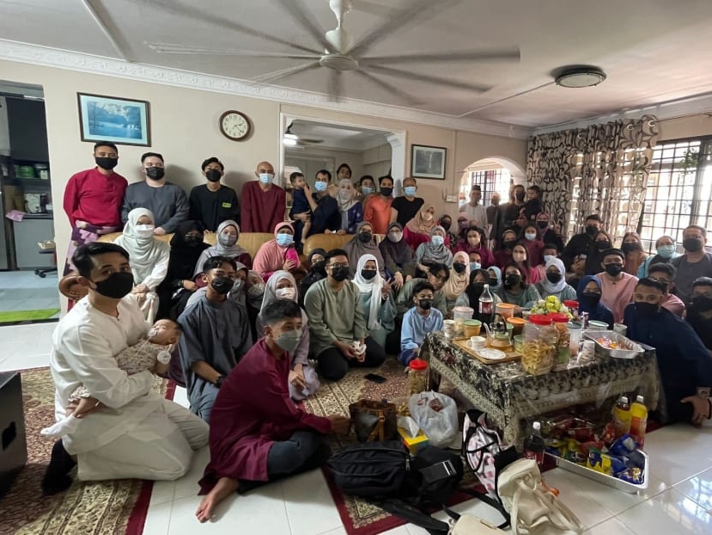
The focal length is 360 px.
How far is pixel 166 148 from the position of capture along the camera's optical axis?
4224mm

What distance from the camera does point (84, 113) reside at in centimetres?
385

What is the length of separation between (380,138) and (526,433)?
7.28 metres

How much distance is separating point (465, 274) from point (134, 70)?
4.20 m

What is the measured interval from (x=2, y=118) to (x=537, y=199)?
376 inches

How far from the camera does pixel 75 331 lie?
58.7 inches

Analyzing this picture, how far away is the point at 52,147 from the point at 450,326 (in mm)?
4403

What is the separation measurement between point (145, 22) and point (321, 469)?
3572 mm

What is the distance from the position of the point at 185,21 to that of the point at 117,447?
305cm

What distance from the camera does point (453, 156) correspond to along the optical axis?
5.84m

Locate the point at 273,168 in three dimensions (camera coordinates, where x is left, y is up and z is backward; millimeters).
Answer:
(1077, 1295, -4710)

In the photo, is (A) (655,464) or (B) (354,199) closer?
(A) (655,464)

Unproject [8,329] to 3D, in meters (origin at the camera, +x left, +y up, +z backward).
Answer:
(3.59, -0.64, -3.72)

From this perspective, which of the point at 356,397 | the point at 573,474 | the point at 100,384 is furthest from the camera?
the point at 356,397

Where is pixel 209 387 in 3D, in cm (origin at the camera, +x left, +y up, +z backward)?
(89, -73, -220)

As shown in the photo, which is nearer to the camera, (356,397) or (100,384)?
(100,384)

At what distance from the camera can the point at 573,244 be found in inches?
190

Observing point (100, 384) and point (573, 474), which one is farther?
point (573, 474)

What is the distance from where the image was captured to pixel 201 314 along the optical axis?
7.47 ft

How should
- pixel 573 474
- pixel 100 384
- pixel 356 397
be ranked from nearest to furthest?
pixel 100 384 < pixel 573 474 < pixel 356 397

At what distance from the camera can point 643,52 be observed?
10.7 ft

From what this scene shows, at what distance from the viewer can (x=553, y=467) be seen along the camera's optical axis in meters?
1.88

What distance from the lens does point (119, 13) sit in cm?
281
